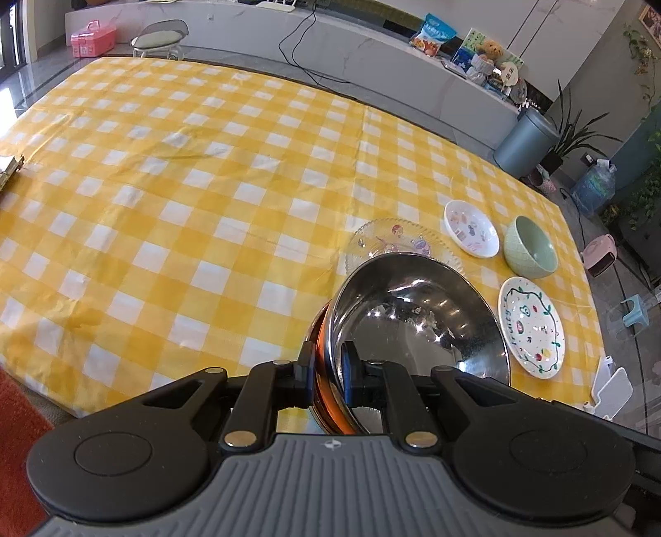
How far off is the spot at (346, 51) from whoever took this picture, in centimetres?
It's roughly 127 centimetres from the lens.
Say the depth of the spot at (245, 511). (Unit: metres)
It's about 0.04 metres away.
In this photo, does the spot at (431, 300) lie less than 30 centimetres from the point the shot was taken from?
Yep
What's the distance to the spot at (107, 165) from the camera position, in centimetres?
Approximately 28 centimetres.
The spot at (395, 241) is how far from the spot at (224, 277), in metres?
I'd say 0.18 metres.
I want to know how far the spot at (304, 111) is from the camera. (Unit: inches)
Approximately 17 inches.
